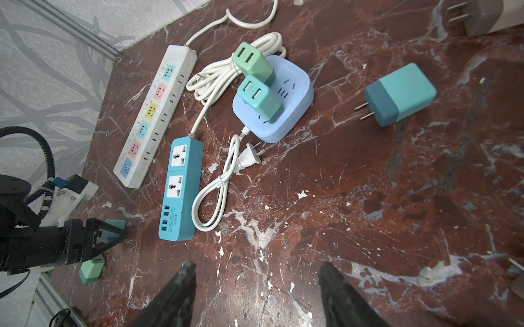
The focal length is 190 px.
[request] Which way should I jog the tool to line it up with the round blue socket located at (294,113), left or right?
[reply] That's right.
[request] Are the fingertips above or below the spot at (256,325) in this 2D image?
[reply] The fingertips appear above the spot at (256,325) in the 2D image.
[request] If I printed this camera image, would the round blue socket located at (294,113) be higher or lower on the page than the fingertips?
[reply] The round blue socket located at (294,113) is higher in the camera image.
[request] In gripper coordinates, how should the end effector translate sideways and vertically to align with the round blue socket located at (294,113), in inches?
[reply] Move the gripper 2.1 in right and 1.4 in up.
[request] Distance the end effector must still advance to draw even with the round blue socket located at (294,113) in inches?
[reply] 6.9 in more.
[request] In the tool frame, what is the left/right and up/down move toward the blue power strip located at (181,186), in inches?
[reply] To center the blue power strip located at (181,186) on the tool axis, the gripper moves 4.6 in left and 3.0 in down.
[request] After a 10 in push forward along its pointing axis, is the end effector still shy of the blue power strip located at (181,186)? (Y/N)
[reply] N.
